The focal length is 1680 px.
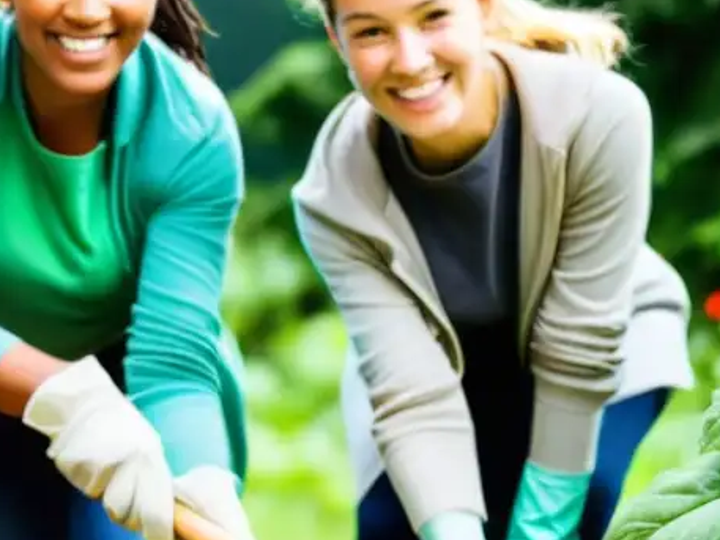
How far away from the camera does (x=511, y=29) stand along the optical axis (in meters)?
2.27

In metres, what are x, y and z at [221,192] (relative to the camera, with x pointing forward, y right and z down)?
(2.11, -0.17, -0.10)

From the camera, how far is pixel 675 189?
14.9ft

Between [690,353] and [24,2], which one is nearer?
[24,2]

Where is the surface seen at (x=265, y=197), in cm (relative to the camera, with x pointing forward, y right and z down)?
(624, -35, -27)

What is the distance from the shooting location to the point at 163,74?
2103 mm

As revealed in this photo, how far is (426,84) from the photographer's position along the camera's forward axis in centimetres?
203

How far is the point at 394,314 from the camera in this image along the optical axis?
2148 mm

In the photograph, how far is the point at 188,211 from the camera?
2.09 metres

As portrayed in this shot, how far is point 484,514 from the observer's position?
2133 millimetres

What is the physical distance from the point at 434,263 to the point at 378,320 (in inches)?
4.6

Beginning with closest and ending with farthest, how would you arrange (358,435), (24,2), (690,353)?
(24,2), (358,435), (690,353)

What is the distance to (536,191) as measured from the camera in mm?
2127

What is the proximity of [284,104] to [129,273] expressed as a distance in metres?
3.81

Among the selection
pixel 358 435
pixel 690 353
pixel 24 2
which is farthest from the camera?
pixel 690 353

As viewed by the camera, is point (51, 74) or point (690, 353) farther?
point (690, 353)

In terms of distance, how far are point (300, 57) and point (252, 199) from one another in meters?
0.69

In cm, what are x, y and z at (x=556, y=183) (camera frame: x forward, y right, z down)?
(212, 24, -11)

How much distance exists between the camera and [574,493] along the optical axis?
2183 mm

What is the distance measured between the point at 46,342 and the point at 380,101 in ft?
1.76

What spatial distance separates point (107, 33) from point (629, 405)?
2.94 feet

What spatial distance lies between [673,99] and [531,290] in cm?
254

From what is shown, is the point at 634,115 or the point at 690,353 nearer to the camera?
the point at 634,115
